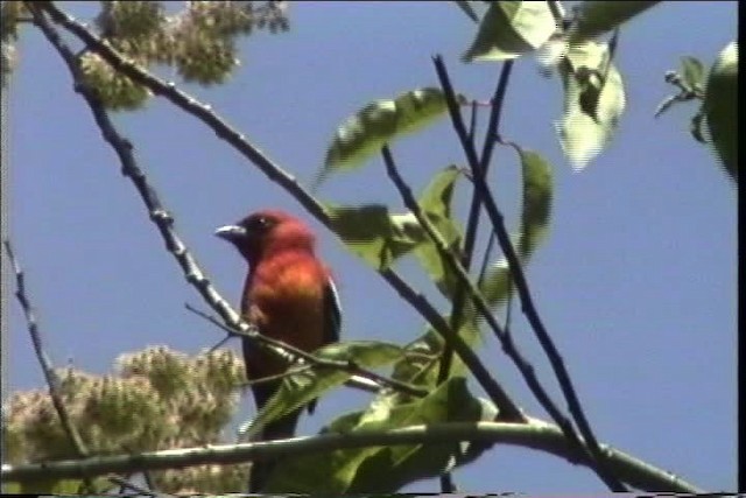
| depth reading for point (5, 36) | 132 centimetres |
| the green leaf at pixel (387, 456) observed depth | 113 centimetres |
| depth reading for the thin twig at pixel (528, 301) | 108 centimetres |
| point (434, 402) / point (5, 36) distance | 39 centimetres |
